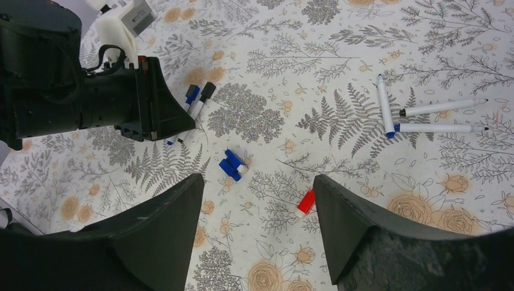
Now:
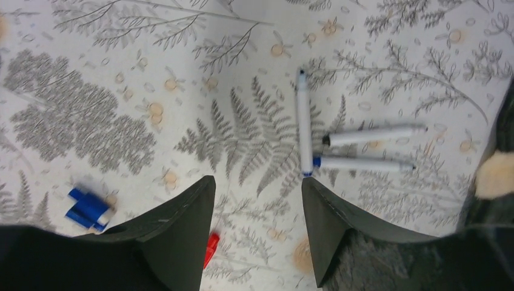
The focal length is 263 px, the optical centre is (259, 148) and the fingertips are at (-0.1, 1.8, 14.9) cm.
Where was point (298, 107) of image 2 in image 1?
[380, 95]
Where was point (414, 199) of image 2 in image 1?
[500, 159]
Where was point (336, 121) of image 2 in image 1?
[408, 102]
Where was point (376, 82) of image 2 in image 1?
[434, 77]
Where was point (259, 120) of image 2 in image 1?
[353, 106]
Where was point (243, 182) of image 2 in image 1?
[341, 147]
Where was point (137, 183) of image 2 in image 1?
[267, 149]
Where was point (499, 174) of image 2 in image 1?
out of view
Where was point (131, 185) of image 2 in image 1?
[263, 151]
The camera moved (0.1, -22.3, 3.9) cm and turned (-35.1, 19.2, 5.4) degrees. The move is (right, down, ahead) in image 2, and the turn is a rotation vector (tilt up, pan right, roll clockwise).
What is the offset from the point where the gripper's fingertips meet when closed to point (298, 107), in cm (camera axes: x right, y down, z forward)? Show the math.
Match in image 1: (380, 95)
Lens distortion: small
Without the rotation = (380, 95) rotated by (35.1, -19.2, -5.4) degrees = (293, -121)
Parallax in y = -121 − 107 = -228 px
Pixels from centre = -121 − 148 = -269 px
Depth = (focal length × move down − pixels from centre × move ahead) / parallax = (263 × (-22.3) − (-269) × 3.9) / (-228) = (-5864.9 − (-1049.1)) / (-228) = -4815.8 / (-228) = 21.1 cm
Right of the camera = (x − centre x) × depth / focal length = (298 − 259) × 21.1 / 263 = 3.1 cm
Down from the camera = (y − centre y) × depth / focal length = (107 − 148) × 21.1 / 263 = -3.3 cm
From the fingertips = (right, down, depth) − fingertips = (3.1, -3.3, 21.1) − (-0.1, 1.8, 14.9) = (3.2, -5.1, 6.2) cm
Between the fingers? no
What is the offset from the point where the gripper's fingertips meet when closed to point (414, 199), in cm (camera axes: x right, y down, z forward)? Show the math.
Match in image 1: (500, 159)
Lens distortion: small
Without the rotation = (500, 159) rotated by (35.1, -19.2, -5.4) degrees = (391, -24)
Parallax in y = -24 − 199 = -223 px
Pixels from centre = -24 − 148 = -172 px
Depth = (focal length × move down − pixels from centre × move ahead) / parallax = (263 × (-22.3) − (-172) × 3.9) / (-223) = (-5864.9 − (-670.8)) / (-223) = -5194.1 / (-223) = 23.3 cm
Right of the camera ≈ 13.9 cm
Down from the camera ≈ 4.5 cm
From the fingertips = (right, down, depth) − fingertips = (13.9, 4.5, 23.3) − (-0.1, 1.8, 14.9) = (14.0, 2.7, 8.4) cm
Between the fingers? no
